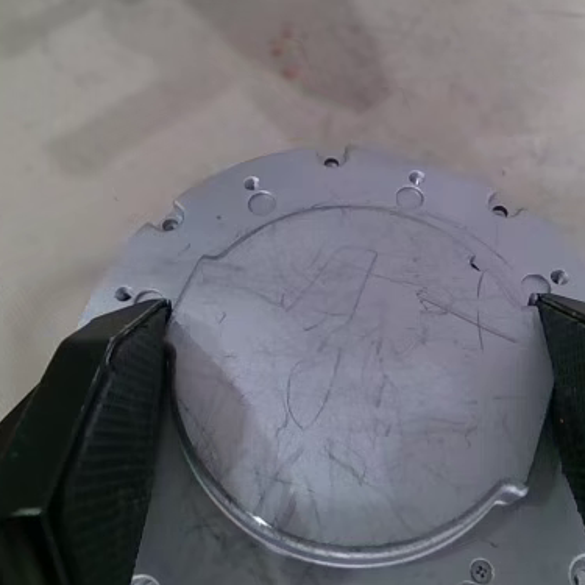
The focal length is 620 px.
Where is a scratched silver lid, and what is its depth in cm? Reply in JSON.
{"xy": [362, 378], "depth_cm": 9.4}
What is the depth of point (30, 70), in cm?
16.8
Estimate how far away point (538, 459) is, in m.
0.09
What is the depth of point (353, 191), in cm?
11.3
